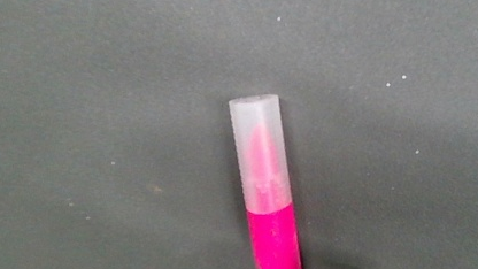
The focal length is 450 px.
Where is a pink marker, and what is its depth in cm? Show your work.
Location: (270, 250)
Opposite edges: (256, 263), (300, 257)
Size in pixels = √((300 − 256)² + (263 − 257)²) = 44 px
Actual size ≈ 1.5 cm
Distance from the camera = focal length × actual size / size in pixels = 450 × 1.5 / 44 = 15.3 cm
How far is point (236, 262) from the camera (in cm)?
15.9
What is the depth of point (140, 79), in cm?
14.3
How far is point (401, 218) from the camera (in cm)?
15.0
